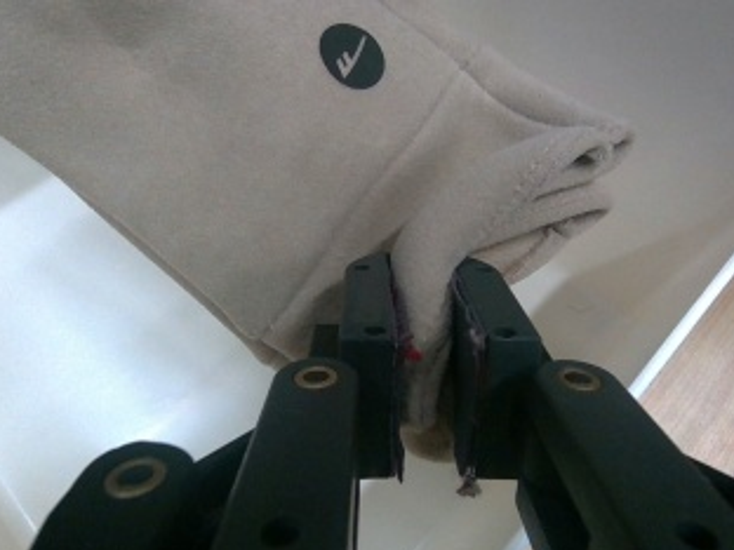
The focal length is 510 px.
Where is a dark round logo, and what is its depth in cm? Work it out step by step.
Position in the image: (349, 48)
Edge pixels: (327, 30), (378, 82)
Span in pixels = √((378 - 327)² + (82 - 30)²) = 73 px
Real span ≈ 2.0 cm
Depth = focal length · real span / span in pixels = 510 · 2.0 / 73 = 14.0 cm
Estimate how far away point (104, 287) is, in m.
0.204
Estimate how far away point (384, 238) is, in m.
0.132
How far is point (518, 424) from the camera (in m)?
0.079
